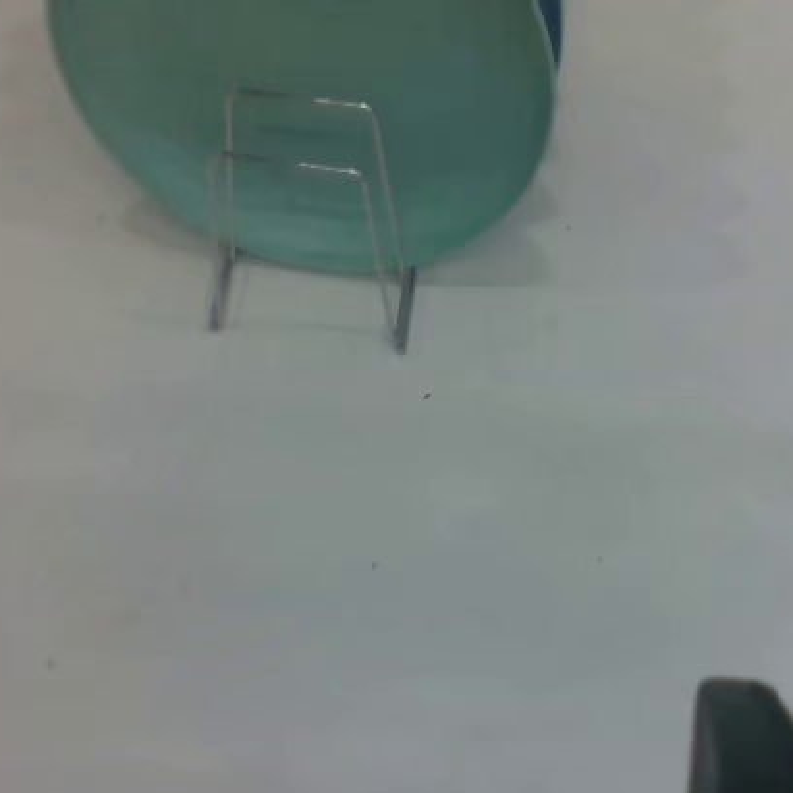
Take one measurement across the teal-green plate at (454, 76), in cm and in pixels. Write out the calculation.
Physical span ≈ 19.9 cm
Edge pixels: (97, 136), (546, 136)
Apparent span = 546 − 97 = 449 px
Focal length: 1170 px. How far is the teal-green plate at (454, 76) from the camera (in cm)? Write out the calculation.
Distance = focal length × physical span / apparent span = 1170 × 19.9 / 449 = 51.9 cm
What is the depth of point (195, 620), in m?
0.461
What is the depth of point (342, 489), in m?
0.494
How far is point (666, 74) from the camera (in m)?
0.636
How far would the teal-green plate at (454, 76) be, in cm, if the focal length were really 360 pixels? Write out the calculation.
Distance = focal length × physical span / apparent span = 360 × 19.9 / 449 = 16.0 cm
